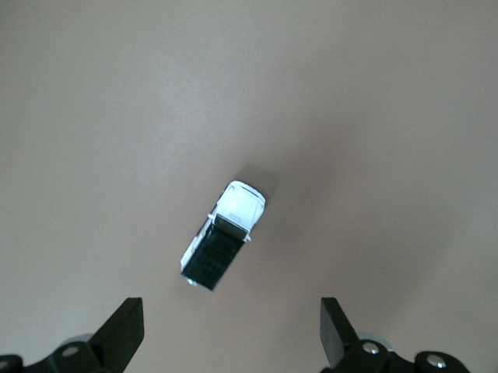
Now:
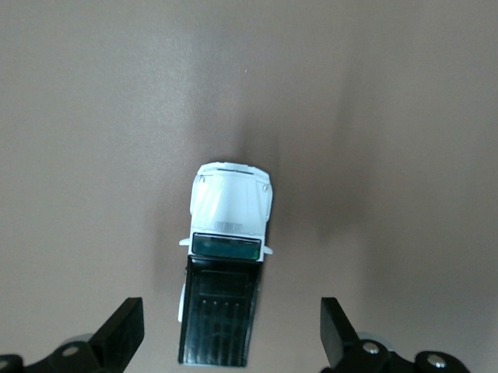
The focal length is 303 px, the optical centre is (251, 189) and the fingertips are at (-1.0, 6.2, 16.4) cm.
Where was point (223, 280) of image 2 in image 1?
[223, 242]
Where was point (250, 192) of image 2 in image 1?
[253, 205]
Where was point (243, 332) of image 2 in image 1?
[220, 272]
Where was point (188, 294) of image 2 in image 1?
[202, 241]
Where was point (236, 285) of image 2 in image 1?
[228, 247]
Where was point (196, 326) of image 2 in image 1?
[198, 259]
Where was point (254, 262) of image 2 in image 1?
[241, 240]
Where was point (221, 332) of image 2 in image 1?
[209, 267]
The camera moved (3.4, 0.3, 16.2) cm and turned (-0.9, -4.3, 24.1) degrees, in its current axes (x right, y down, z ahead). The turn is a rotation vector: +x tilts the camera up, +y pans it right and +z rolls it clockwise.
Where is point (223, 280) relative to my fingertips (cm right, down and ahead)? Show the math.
Same point in image 1: (223, 242)
Lens distortion: small
Corrected for the turn = (223, 242) rotated by (0.9, 4.3, -24.1) degrees = (268, 239)
Shift in x = 268 − 223 = 45 px
Pixels from centre = 268 − 251 = 17 px
Depth = (focal length × move right − pixels from centre × move ahead) / shift = (303 × 3.4 − 17 × 16.2) / 45 = (1030.2 − 275.4) / 45 = 754.8 / 45 = 16.8 cm
Right of the camera = (x − centre x) × depth / focal length = (223 − 251) × 16.8 / 303 = -1.6 cm
Down from the camera = (y − centre y) × depth / focal length = (280 − 189) × 16.8 / 303 = 5.0 cm
Offset = (right, down, depth) − fingertips = (-1.6, 5.0, 16.8) − (-1.0, 6.2, 16.4) = (-0.6, -1.2, 0.4) cm
Between the fingers? maybe
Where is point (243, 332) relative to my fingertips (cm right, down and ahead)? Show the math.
Same point in image 1: (220, 272)
Lens distortion: small
Corrected for the turn = (220, 272) rotated by (0.9, 4.3, -24.1) degrees = (278, 268)
Shift in y = 268 − 332 = -64 px
Pixels from centre = 268 − 189 = 79 px
Depth = (focal length × move down − pixels from centre × move ahead) / shift = (303 × 0.3 − 79 × 16.2) / (-64) = (90.9 − 1279.8) / (-64) = -1188.9 / (-64) = 18.6 cm
Right of the camera = (x − centre x) × depth / focal length = (243 − 251) × 18.6 / 303 = -0.5 cm
Down from the camera = (y − centre y) × depth / focal length = (332 − 189) × 18.6 / 303 = 8.8 cm
Offset = (right, down, depth) − fingertips = (-0.5, 8.8, 18.6) − (-1.0, 6.2, 16.4) = (0.5, 2.6, 2.2) cm
Between the fingers? no
